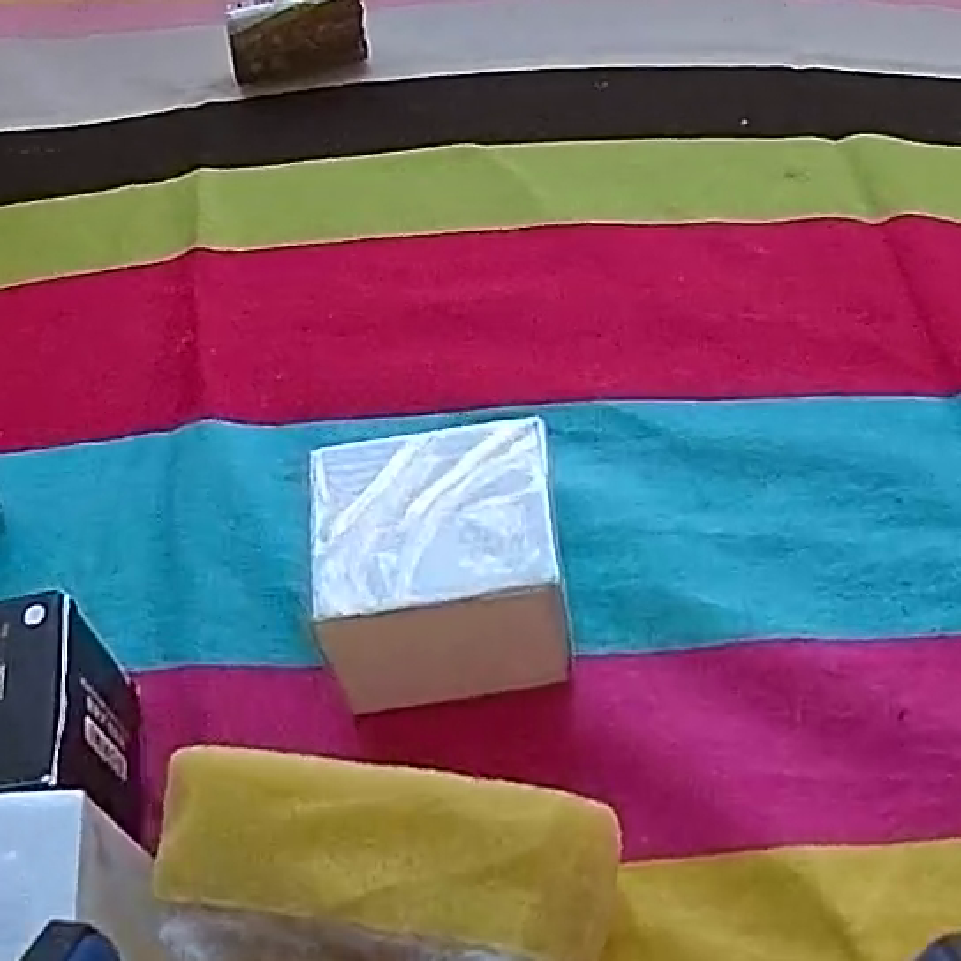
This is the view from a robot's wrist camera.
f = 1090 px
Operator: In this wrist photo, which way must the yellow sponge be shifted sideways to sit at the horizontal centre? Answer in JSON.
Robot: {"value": "right"}
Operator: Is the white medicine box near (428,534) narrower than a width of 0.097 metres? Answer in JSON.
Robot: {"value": true}
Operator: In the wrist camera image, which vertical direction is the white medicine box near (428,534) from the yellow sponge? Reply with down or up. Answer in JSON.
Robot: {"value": "up"}
